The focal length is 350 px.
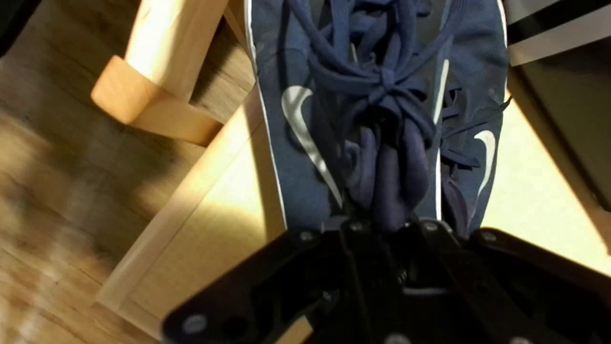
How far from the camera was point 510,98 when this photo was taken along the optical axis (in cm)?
32.4

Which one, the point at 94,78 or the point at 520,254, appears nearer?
the point at 520,254

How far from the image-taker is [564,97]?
12.44 inches

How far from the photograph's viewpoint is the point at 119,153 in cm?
119.2

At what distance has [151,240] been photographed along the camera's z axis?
0.32 meters

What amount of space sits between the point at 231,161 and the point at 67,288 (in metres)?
1.28

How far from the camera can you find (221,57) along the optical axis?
3.624ft

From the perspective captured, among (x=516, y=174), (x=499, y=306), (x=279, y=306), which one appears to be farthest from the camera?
(x=516, y=174)

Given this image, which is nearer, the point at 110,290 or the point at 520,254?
the point at 520,254

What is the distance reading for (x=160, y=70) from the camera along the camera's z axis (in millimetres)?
212

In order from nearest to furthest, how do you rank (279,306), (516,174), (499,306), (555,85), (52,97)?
(499,306), (279,306), (555,85), (516,174), (52,97)

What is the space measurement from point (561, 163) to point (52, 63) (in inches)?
54.56

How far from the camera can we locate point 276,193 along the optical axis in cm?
32.0

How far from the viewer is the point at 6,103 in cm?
114.4

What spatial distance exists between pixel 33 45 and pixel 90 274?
30.89 inches

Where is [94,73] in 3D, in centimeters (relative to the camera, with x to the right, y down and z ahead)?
(-70.3, -32.8, 115.3)

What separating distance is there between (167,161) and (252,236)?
99.1 cm

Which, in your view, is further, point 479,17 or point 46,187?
point 46,187

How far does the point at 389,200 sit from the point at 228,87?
1.06 m

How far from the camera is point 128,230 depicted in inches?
48.26

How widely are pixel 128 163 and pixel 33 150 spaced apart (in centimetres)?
30.6

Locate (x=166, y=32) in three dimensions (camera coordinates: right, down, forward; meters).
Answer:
(-0.083, -0.083, 0.206)

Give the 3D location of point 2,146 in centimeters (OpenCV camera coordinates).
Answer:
(-101.4, -8.8, 116.2)
